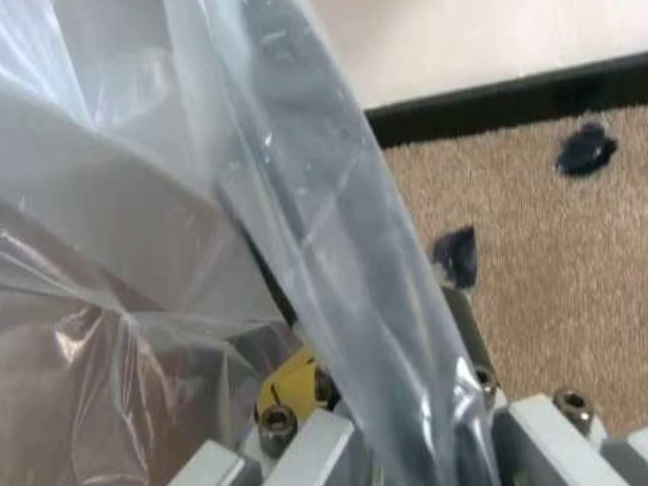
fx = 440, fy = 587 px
Prompt: At what distance from the camera does the spot at [518, 30] appear? (Unit: centimetres)
Response: I'd estimate 42.3 cm.

Prompt: What's the depth to the spot at [422, 87]? (Unit: centimetres)
Response: Somewhere near 48.6 cm.

Prompt: Distance, the spot at [474, 31] to the spot at [344, 0]? (Unit: centimetres)
Response: My estimate is 13.0 cm.

Prompt: Which one is farther, camera-wise: the spot at [344, 0] or the spot at [403, 143]?
Response: The spot at [403, 143] is more distant.

Prompt: Which is further into the scene, the spot at [508, 312] or the spot at [497, 114]?
Response: The spot at [497, 114] is farther.

